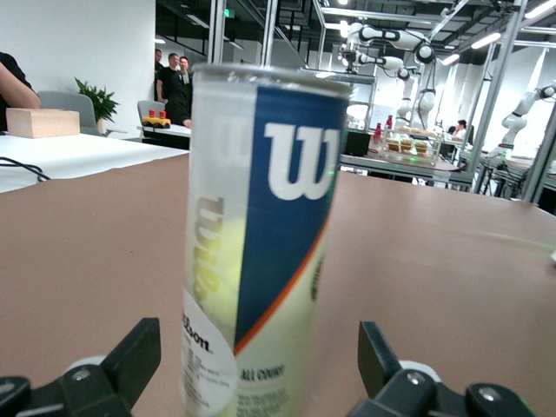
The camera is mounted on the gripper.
<question>Let me know the depth of the surface at 353,247. Give it in centimetres. Tell me briefly.</question>
<answer>Around 54.9 cm.</answer>
<question>the surface at 415,140 further than 300 cm from cam
(Y/N)</question>
<answer>N</answer>
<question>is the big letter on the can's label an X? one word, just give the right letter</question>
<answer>W</answer>
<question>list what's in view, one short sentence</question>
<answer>A Wilson tennis ball can between two black gripper fingers on a brown table, with white robot arms, metal frames, a plant, a pale block on a white table and some people behind.</answer>
<question>From the viewpoint of this shot, is the surface at 207,167 under 6 cm away? (Y/N)</question>
<answer>N</answer>
<question>i need the depth for the can near 255,252
Give it in centimetres. Tell me briefly.</question>
<answer>Looks like 14.5 cm.</answer>
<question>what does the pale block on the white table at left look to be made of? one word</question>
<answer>Wood</answer>
